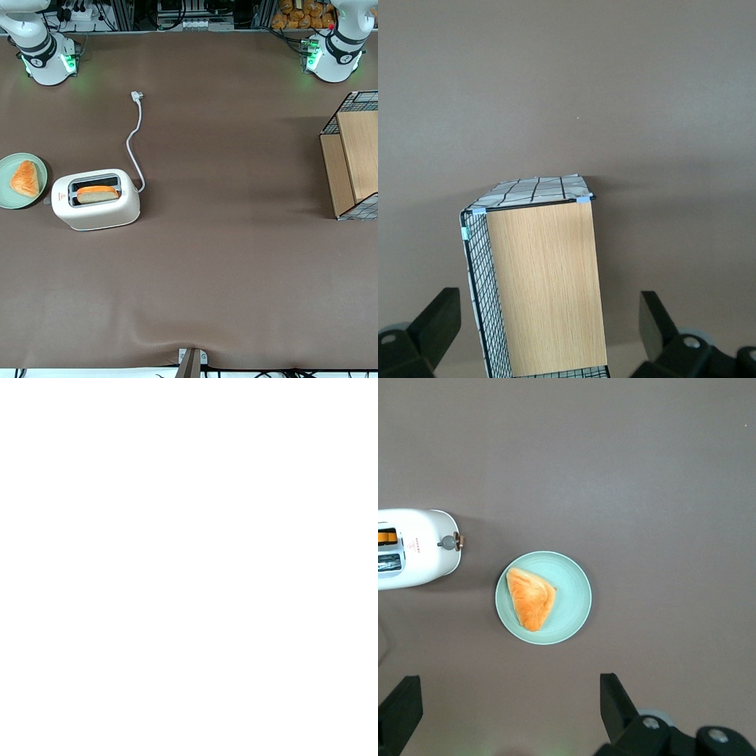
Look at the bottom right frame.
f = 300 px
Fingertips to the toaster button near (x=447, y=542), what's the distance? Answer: 381 millimetres
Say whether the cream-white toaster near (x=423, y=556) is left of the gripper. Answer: Yes
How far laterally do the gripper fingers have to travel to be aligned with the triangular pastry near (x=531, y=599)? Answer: Right by 4 millimetres
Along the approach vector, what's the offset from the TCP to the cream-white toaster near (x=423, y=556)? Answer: 335 millimetres
